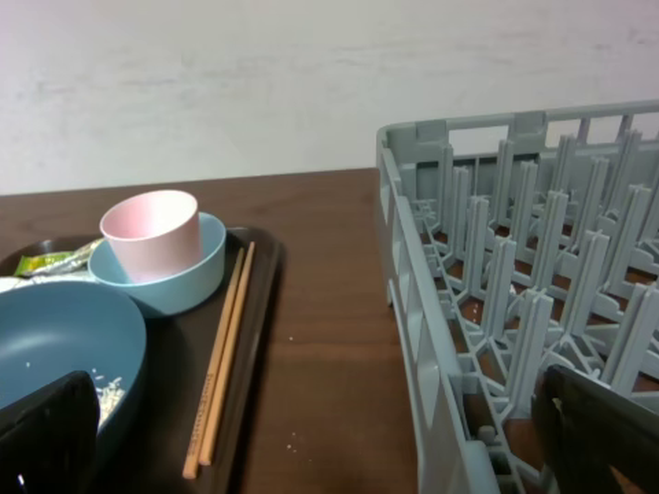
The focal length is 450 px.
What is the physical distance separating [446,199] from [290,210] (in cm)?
18.0

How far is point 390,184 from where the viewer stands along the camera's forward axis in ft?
1.11

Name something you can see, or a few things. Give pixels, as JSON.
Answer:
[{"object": "pale pink cup", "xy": [148, 235]}]

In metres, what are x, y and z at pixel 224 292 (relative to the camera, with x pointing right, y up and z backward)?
(-0.095, -0.041, -0.397)

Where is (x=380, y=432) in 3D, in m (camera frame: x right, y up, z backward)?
(0.031, -0.114, -0.274)

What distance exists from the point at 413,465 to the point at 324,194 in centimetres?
36.5

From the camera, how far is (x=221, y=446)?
26.8 cm

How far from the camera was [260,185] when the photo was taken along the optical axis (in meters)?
0.60

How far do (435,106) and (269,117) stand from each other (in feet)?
0.70

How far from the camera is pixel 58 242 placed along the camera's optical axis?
1.589 ft

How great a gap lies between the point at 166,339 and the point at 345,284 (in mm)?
158

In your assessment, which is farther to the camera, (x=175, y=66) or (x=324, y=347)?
(x=175, y=66)

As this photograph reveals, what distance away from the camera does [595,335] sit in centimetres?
30.4

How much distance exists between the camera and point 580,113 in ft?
1.43

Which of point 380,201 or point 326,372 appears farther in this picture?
point 380,201

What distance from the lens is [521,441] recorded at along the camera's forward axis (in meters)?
0.26

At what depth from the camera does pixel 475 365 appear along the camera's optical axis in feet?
0.62

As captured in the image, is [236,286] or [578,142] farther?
[578,142]
